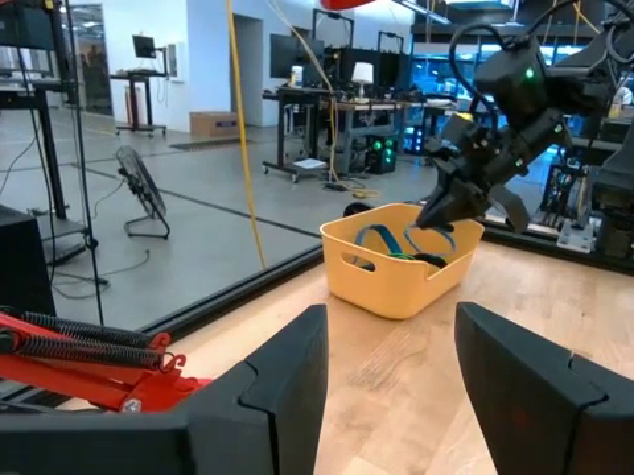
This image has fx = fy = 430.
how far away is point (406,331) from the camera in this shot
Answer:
It's roughly 43.9 cm from the lens.
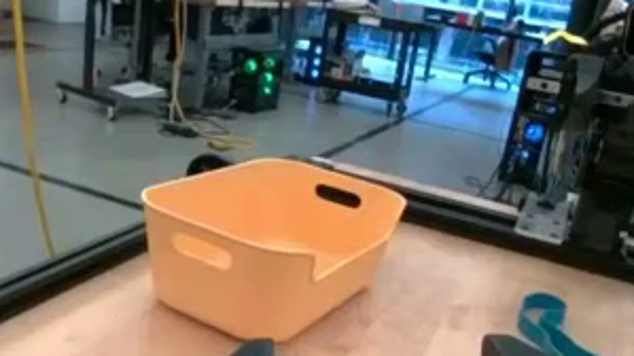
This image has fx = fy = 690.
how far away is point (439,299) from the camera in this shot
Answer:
It's roughly 57.5 cm from the lens.
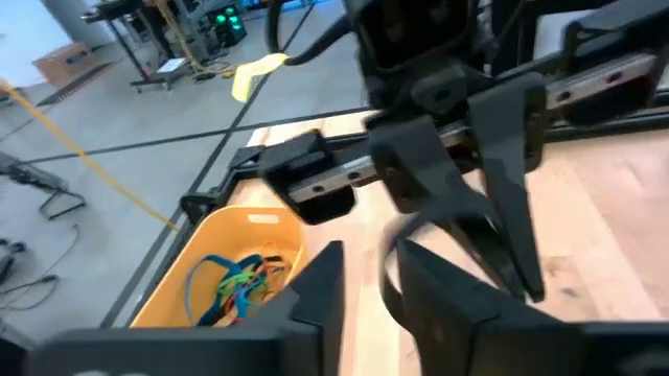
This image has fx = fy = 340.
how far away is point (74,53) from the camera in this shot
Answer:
It's roughly 501.4 cm from the lens.
